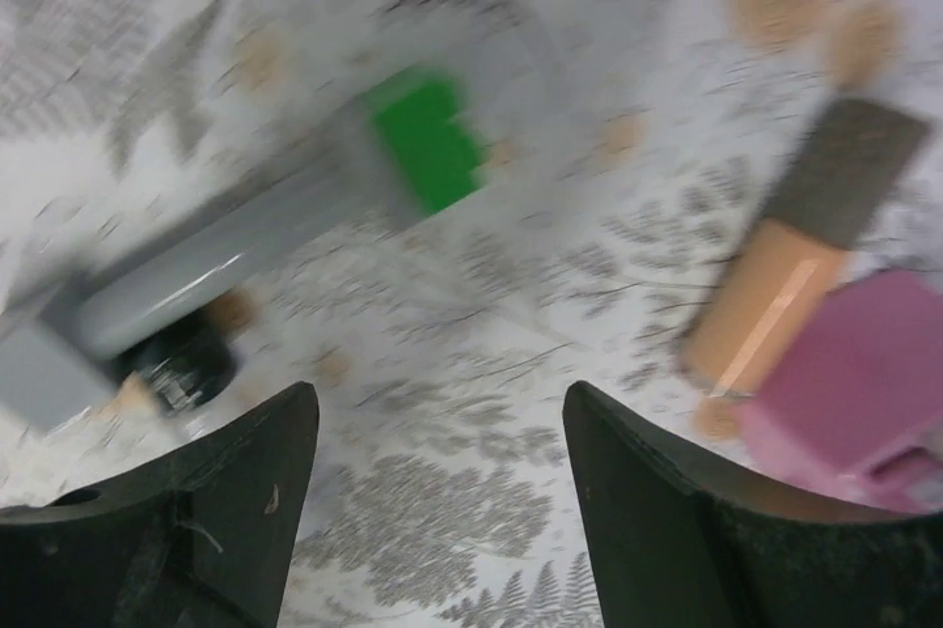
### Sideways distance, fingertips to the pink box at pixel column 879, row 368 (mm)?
172 to the right

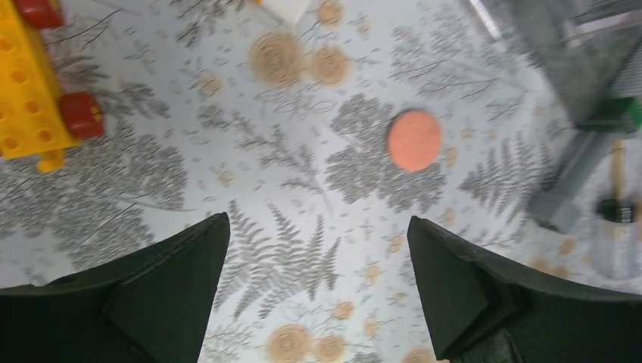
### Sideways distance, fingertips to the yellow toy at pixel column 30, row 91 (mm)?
155 to the left

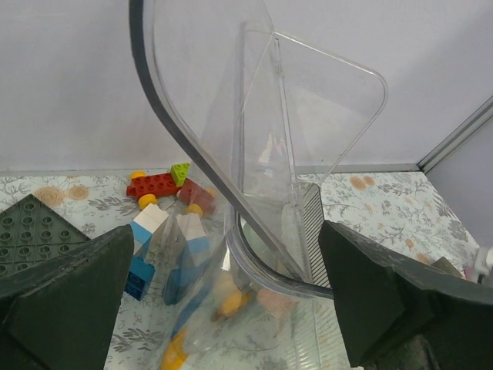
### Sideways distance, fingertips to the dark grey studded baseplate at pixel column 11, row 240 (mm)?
276 to the left

